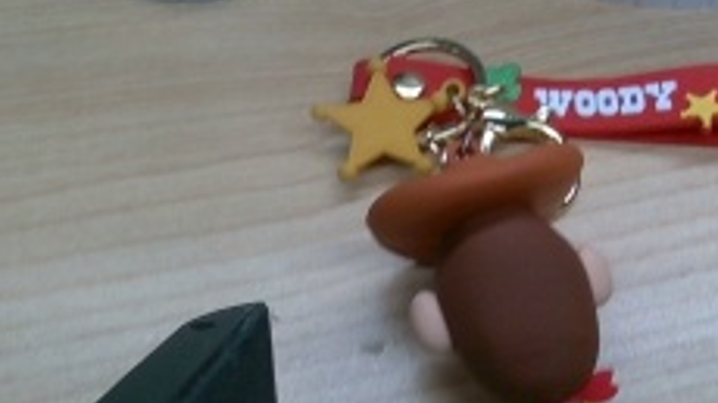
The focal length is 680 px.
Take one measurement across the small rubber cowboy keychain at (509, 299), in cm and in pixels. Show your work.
Physical size: about 3.6 cm
Edges: (426, 339), (601, 257)
Size in the image = sqrt((601 - 426)^2 + (339 - 257)^2) = 193 px
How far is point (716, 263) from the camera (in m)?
0.144
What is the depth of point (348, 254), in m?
0.142
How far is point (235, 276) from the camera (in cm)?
13.8
